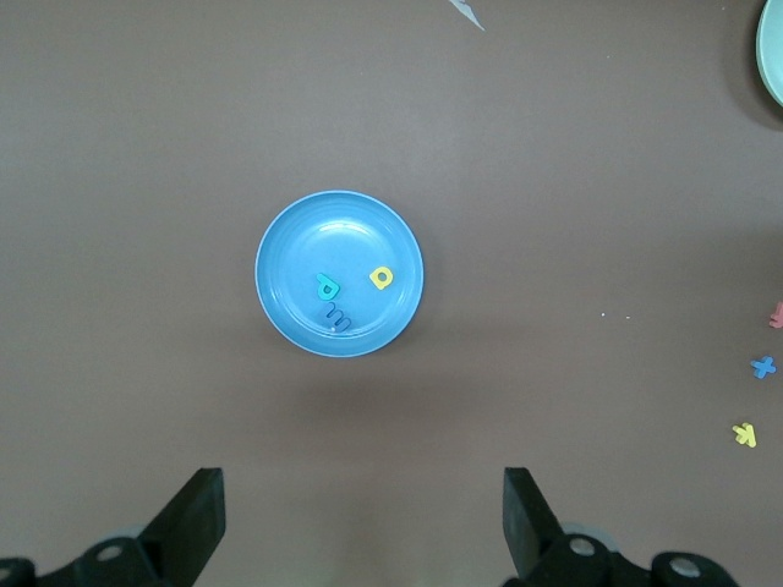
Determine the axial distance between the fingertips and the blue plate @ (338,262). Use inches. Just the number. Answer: 16.3
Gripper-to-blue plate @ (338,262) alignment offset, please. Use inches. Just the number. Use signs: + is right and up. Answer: [-2.3, 2.8]
